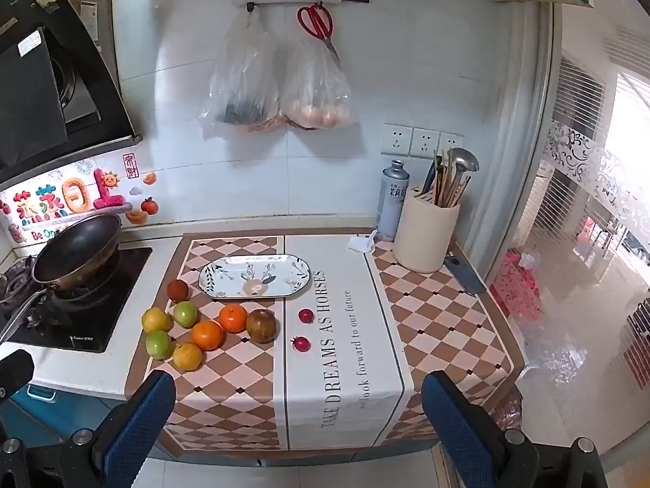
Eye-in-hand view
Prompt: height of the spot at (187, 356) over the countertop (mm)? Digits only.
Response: 45

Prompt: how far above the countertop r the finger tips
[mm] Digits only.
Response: 392

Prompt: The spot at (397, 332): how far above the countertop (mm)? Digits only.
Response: 0

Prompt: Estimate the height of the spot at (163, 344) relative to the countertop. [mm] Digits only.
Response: 37

